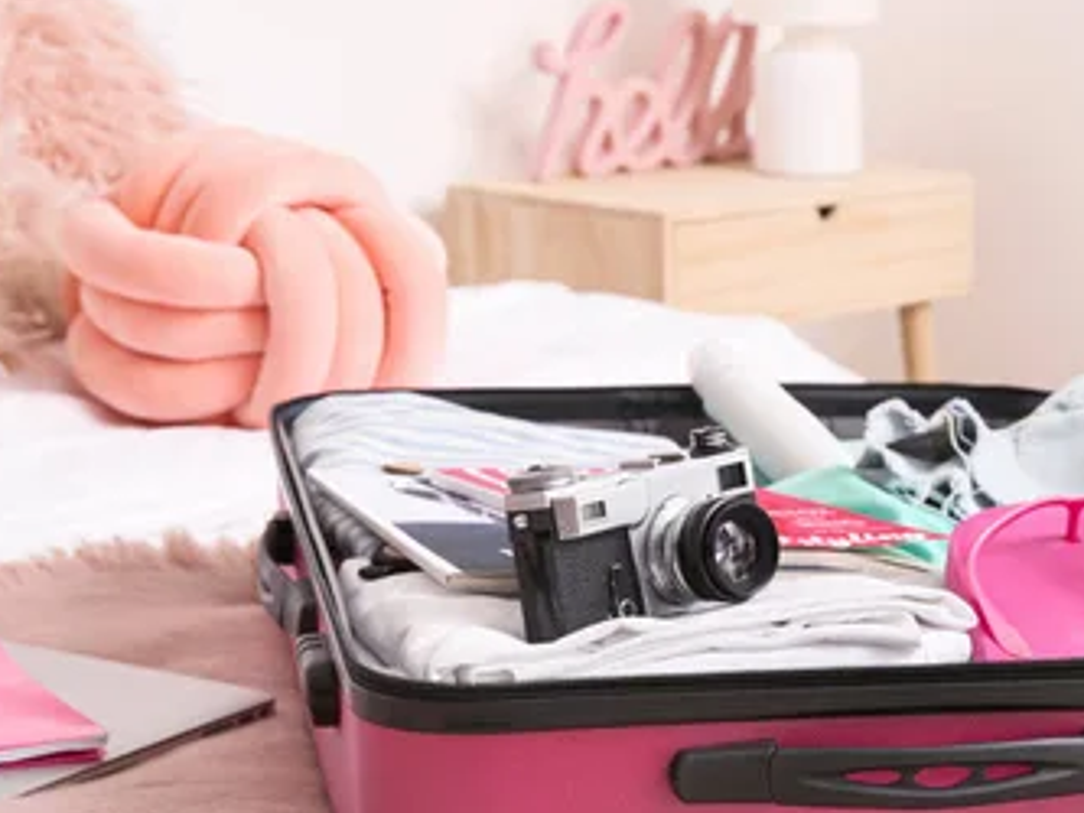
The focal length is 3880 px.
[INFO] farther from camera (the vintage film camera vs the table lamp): The table lamp
